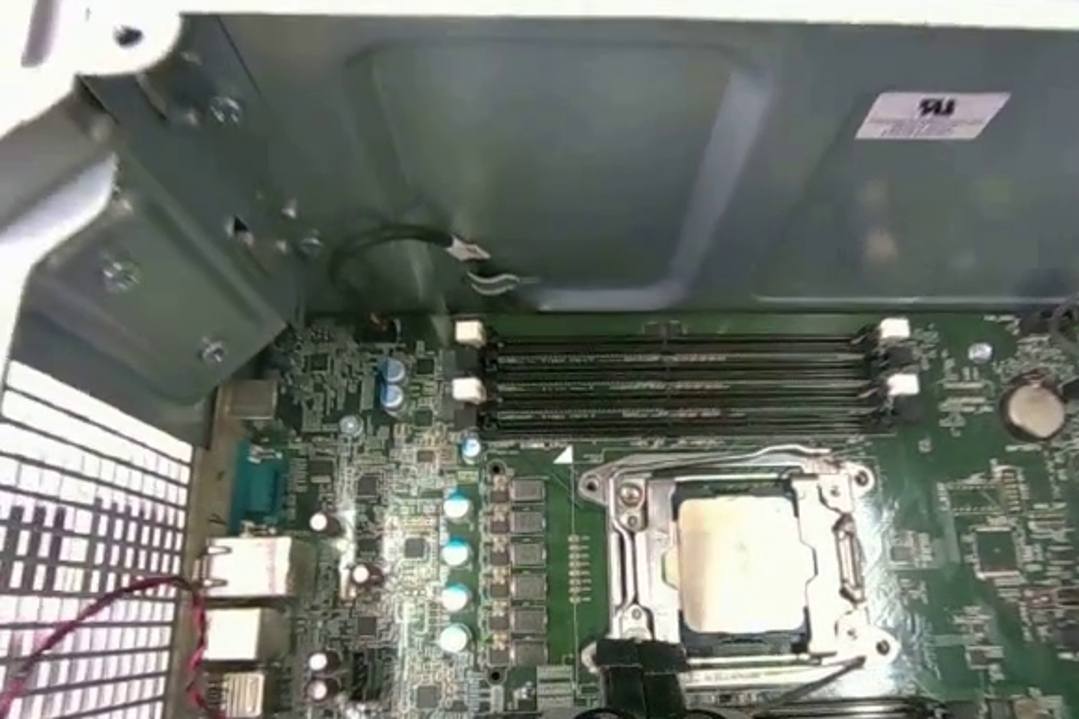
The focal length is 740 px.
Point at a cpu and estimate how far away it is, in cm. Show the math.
Pixel: (744, 563)
Edges: (743, 493), (748, 633)
Apparent size = √((748 − 743)² + (633 − 493)²) = 140 px
Physical size ≈ 4.5 cm
Depth = focal length × physical size ÷ apparent size = 740 × 4.5 ÷ 140 = 23.8 cm
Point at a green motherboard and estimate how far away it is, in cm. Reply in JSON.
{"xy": [1044, 570], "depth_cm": 25.5}
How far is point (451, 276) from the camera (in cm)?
24.7
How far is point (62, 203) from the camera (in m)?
0.126
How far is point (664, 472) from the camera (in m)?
0.257
